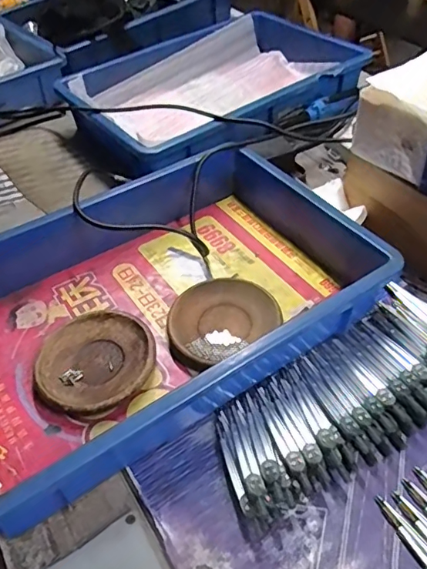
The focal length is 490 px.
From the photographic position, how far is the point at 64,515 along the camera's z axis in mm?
397

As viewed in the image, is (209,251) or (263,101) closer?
(209,251)

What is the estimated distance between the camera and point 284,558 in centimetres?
36.9

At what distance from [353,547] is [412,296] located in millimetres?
269

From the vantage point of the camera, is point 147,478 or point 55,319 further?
point 55,319

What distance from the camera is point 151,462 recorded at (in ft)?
1.390

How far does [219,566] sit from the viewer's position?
36.7 cm

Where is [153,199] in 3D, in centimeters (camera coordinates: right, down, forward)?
(-7.3, -10.5, 60.8)

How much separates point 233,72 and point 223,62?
0.141 ft

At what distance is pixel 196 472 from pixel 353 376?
0.168 m

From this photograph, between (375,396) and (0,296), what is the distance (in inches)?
16.01

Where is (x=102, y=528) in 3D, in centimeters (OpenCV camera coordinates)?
(-8.7, 19.2, 38.6)

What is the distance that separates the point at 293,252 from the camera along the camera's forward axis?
0.591 m

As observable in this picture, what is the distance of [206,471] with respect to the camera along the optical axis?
16.51 inches

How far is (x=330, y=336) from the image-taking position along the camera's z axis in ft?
1.628

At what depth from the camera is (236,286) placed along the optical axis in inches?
21.20

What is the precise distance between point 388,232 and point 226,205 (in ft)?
0.693

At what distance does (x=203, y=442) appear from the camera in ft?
1.433

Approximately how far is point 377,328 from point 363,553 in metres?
0.213

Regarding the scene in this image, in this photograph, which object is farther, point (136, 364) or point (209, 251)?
point (209, 251)

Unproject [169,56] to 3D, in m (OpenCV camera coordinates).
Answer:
(-0.076, -0.394, 0.861)

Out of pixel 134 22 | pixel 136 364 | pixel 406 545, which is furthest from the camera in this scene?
pixel 134 22

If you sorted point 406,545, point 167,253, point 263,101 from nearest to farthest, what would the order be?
point 406,545 < point 167,253 < point 263,101
